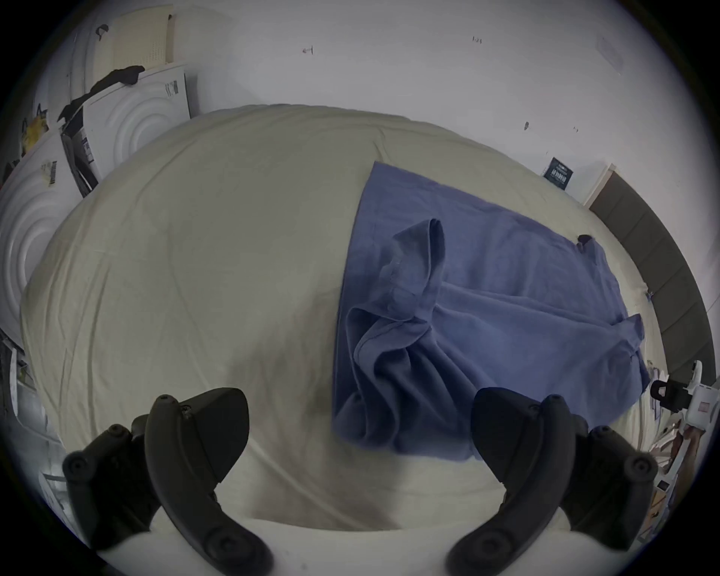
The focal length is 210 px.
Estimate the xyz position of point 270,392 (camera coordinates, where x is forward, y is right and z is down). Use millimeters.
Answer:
(117, -56, 65)

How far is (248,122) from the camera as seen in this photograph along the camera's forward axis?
413mm

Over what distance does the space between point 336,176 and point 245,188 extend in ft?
0.386

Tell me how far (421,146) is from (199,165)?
0.444 m

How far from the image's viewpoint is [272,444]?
0.324 ft

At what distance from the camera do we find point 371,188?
24.0 centimetres

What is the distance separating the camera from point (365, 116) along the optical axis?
517 millimetres

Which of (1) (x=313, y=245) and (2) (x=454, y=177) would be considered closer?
(1) (x=313, y=245)

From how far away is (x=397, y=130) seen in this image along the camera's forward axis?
44.9 cm

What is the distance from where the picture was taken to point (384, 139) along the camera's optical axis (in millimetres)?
376

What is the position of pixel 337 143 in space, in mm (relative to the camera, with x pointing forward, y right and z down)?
(328, -41, -264)

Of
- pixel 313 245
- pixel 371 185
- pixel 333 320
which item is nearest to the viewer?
pixel 333 320

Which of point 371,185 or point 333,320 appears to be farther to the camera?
point 371,185

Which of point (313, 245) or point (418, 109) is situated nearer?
point (313, 245)

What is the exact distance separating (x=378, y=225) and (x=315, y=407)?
16.7 centimetres

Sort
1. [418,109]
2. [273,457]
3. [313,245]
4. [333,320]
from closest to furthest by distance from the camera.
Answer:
[273,457]
[333,320]
[313,245]
[418,109]

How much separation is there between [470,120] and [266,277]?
39.70 inches

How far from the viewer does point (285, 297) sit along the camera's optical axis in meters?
0.152

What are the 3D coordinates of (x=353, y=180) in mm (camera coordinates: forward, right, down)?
(250, -9, -138)

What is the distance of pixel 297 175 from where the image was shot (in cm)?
24.6

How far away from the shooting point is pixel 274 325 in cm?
14.0

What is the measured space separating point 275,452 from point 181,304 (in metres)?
0.134

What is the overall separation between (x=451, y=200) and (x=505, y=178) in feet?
1.022
